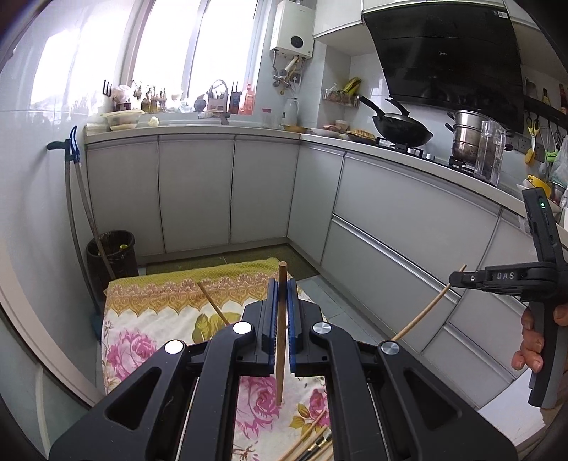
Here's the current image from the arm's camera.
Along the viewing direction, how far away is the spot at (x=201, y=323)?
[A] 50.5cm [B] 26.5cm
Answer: A
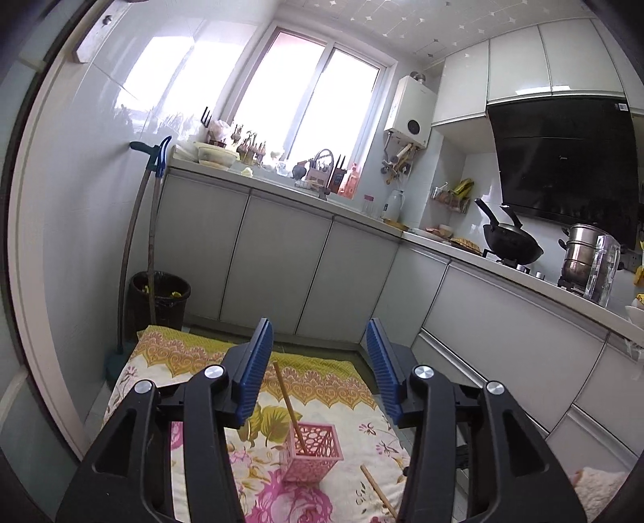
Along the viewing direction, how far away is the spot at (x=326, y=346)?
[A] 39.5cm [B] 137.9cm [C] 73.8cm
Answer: B
